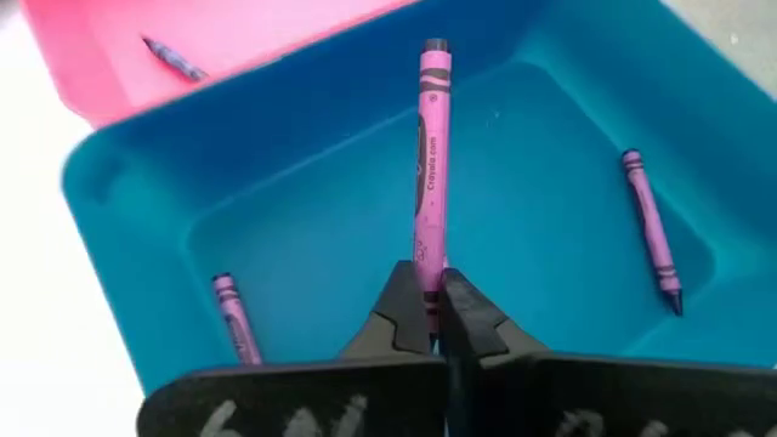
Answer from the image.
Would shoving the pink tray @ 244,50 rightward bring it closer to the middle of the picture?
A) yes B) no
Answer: A)
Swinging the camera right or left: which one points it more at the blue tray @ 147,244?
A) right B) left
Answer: B)
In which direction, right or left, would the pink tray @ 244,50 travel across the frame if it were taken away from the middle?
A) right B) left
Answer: B)
